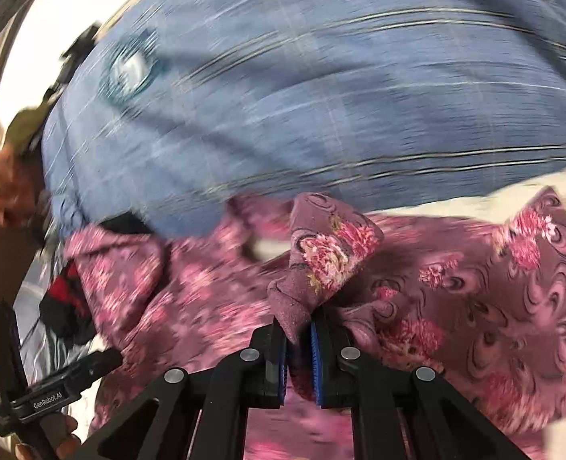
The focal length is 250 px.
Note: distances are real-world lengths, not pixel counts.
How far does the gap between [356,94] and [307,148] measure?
2.74 inches

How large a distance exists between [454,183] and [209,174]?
258 millimetres

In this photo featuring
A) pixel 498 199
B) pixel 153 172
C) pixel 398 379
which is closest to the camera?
pixel 398 379

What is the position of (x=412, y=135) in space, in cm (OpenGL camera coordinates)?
(11.4, 8.6, -18.8)

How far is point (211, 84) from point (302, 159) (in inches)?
5.05

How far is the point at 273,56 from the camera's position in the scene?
7.57 inches

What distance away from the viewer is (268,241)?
24.1 centimetres

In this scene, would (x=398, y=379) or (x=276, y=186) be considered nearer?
(x=398, y=379)

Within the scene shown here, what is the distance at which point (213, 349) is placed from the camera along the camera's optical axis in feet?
0.610

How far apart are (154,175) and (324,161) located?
21.7cm

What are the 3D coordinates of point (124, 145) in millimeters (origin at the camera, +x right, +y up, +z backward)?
(-228, 123, -286)

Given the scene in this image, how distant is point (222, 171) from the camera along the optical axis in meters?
0.261

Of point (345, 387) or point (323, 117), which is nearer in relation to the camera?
point (345, 387)

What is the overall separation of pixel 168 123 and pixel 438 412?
0.328 meters

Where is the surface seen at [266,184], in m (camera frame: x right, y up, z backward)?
(-0.017, 0.048, -0.254)

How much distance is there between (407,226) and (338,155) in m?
0.090

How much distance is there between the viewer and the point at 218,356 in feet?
0.584

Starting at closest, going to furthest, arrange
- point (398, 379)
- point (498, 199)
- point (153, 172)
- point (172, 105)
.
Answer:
point (398, 379) → point (498, 199) → point (172, 105) → point (153, 172)

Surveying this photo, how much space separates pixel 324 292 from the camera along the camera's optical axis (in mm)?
102

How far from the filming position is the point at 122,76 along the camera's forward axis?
24.1 centimetres

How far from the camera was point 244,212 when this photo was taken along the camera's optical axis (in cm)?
25.8

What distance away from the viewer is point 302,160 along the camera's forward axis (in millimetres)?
232

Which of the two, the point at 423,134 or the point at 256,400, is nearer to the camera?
the point at 256,400
